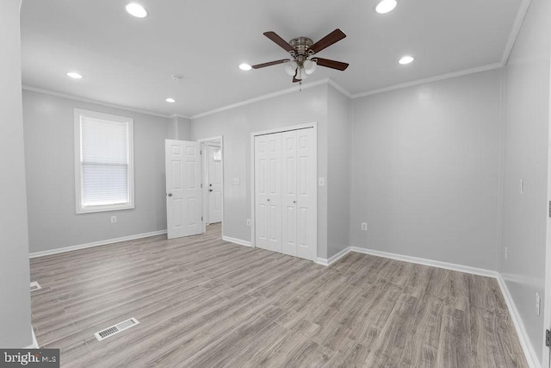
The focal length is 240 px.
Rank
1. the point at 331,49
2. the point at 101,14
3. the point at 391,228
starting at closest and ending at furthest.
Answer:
the point at 101,14, the point at 331,49, the point at 391,228

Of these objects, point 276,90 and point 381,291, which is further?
point 276,90

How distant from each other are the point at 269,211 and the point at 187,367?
9.11ft

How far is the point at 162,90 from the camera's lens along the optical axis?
13.2 ft

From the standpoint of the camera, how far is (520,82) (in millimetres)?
2230

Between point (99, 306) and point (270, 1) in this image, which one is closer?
point (270, 1)

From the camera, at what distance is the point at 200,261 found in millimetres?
3740

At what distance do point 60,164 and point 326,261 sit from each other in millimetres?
4855

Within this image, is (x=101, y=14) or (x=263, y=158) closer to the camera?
(x=101, y=14)

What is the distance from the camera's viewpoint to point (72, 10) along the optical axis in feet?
6.80

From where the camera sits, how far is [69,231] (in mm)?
4297

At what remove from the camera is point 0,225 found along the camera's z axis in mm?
1562

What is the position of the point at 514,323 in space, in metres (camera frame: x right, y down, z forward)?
(2.11, 1.23, 2.10)

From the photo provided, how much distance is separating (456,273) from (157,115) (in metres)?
6.31

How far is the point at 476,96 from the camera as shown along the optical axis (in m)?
3.14

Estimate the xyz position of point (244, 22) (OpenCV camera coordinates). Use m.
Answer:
(-0.29, -1.51, 2.23)

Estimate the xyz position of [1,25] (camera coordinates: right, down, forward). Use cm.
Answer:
(-178, -103, 154)

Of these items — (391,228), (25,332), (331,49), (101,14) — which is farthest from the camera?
(391,228)

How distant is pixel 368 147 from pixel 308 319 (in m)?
2.89

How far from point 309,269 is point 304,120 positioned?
7.42ft

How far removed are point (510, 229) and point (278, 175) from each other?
297cm

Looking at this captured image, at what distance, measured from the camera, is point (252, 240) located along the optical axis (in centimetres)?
449

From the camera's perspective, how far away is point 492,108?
304 centimetres
